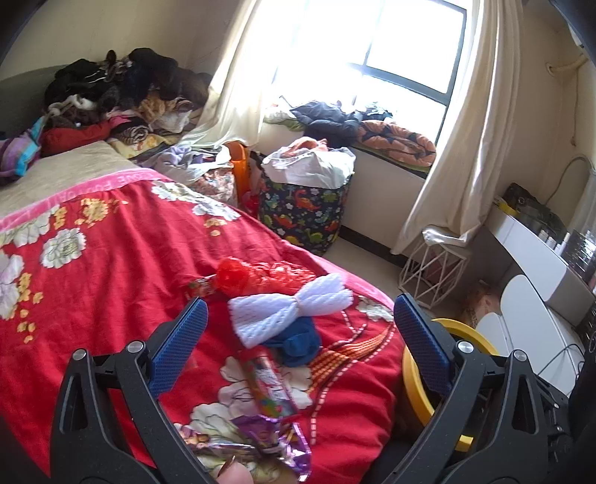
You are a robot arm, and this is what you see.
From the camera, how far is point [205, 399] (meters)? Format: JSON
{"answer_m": 0.170}
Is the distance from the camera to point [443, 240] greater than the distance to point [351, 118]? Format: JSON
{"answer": false}
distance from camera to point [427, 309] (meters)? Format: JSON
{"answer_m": 1.191}
